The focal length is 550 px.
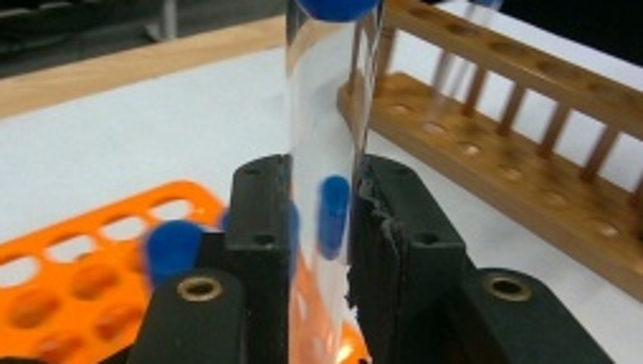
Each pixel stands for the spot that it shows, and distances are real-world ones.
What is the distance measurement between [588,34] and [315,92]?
3.815 feet

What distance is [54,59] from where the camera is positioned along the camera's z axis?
1.73 m

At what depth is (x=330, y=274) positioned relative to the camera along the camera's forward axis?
0.299 feet

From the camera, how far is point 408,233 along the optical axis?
0.252 ft

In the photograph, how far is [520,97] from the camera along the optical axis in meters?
0.37

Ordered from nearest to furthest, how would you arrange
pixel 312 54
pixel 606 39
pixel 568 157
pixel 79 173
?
1. pixel 312 54
2. pixel 79 173
3. pixel 568 157
4. pixel 606 39

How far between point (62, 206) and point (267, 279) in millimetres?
255

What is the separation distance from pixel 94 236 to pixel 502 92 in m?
0.36

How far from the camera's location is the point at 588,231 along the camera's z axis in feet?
1.04

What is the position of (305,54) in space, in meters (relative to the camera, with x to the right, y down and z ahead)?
(-0.002, -0.016, 0.070)

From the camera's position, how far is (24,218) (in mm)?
282

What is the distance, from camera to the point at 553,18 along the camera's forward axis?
113.1 cm

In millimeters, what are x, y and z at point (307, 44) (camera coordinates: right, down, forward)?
(-2, -17, 69)

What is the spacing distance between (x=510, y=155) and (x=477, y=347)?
1.045 ft

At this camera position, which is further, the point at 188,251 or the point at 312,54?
the point at 188,251

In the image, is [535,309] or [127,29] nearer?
[535,309]

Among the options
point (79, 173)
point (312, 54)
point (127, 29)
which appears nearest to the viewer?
point (312, 54)

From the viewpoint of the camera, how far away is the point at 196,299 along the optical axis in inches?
2.70

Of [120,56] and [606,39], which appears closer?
[120,56]

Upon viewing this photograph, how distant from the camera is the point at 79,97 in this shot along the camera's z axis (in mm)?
428

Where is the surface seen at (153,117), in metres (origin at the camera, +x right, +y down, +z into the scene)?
(-0.119, -0.045, 0.378)

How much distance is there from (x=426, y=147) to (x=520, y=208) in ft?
0.23

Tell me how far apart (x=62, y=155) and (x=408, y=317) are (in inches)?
12.16
